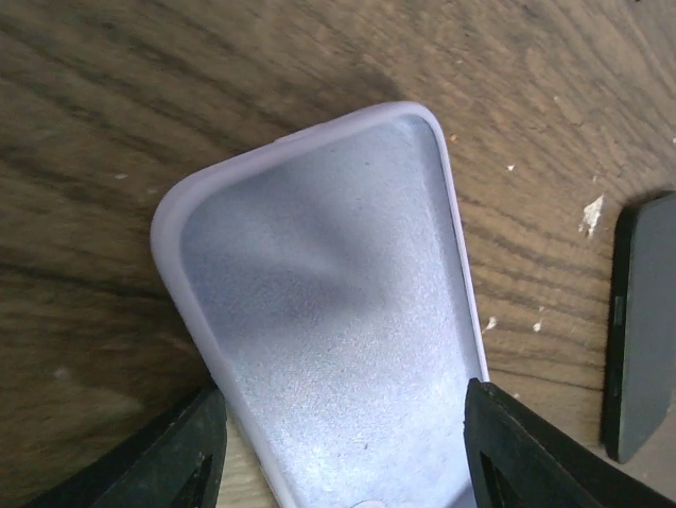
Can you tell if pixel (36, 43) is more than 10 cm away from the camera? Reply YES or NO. NO
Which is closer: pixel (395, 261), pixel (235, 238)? pixel (235, 238)
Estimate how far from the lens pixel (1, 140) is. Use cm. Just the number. 6.9
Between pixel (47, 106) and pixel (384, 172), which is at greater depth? pixel (384, 172)
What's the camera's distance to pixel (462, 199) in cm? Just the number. 13.4
